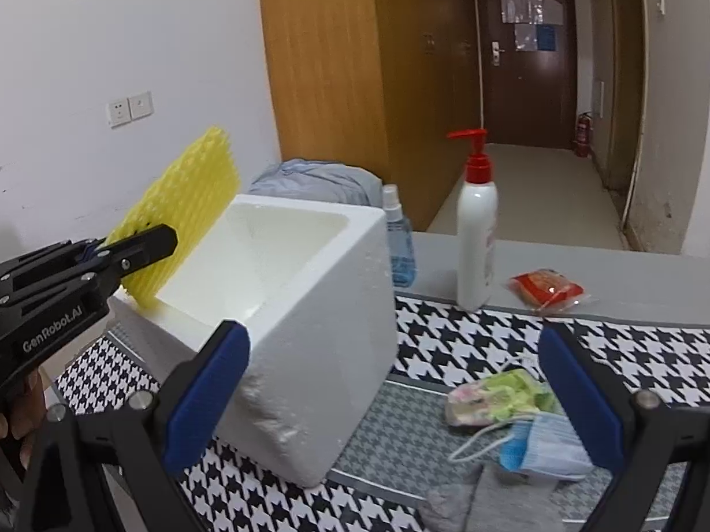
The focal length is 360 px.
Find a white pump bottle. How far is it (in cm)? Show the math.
Location: (476, 234)
Edges: (456, 220), (497, 218)
Size in pixels = sqrt((497 - 456)^2 + (220 - 218)^2) = 41 px
Actual size: about 4.2 cm
Depth = focal length * actual size / size in pixels = 360 * 4.2 / 41 = 36.9 cm
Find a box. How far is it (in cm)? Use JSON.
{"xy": [329, 350], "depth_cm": 21.0}
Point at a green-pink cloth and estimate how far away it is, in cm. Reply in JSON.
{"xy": [500, 399], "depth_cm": 24.7}
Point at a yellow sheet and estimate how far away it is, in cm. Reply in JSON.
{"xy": [185, 205], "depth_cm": 18.1}
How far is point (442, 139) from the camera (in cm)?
224.1
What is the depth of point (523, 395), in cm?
24.6
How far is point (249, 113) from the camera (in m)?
1.438
